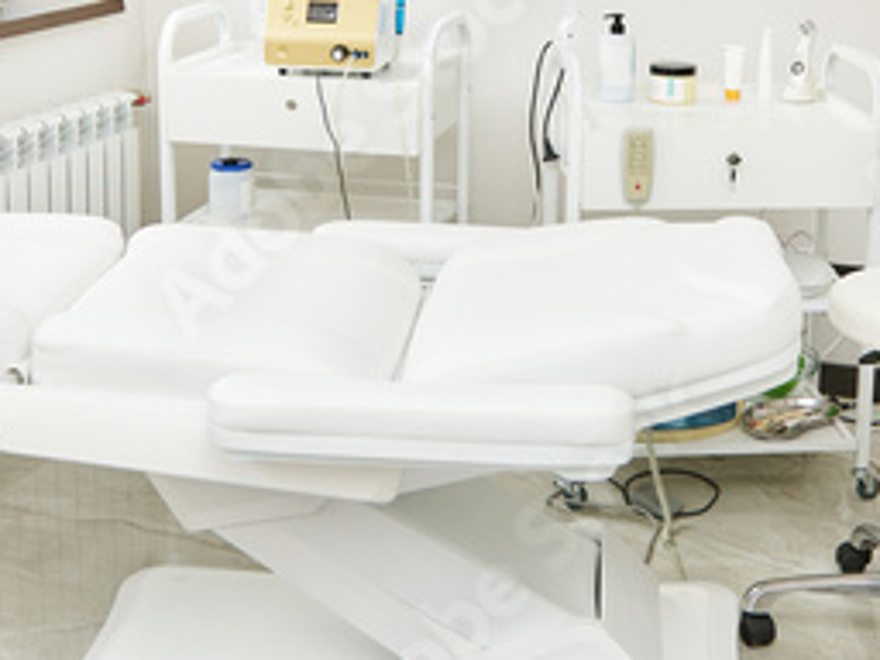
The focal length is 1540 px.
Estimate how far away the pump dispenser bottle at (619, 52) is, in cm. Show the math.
Edges: (617, 12), (617, 103)
True span: about 18.0 cm
Span in the image = 103 - 12 = 91 px
Distance from the camera = focal length * true span / span in the image = 1540 * 18.0 / 91 = 304.6 cm
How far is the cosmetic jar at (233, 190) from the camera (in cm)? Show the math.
Edges: (230, 156), (230, 224)
True span: about 14.5 cm
Span in the image = 224 - 156 = 68 px
Distance from the camera = focal length * true span / span in the image = 1540 * 14.5 / 68 = 328.4 cm
